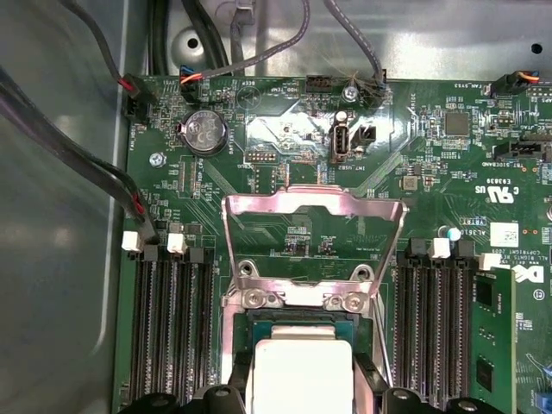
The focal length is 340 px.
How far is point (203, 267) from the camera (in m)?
0.16
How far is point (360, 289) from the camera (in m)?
0.16
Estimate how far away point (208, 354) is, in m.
0.16
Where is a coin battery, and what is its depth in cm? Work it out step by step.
Location: (202, 131)
Endpoints: (187, 114), (221, 149)
Size in the image = √((221 − 187)² + (149 − 114)²) = 49 px
Real size ≈ 2.4 cm
Distance = focal length × real size / size in the image = 340 × 2.4 / 49 = 16.7 cm
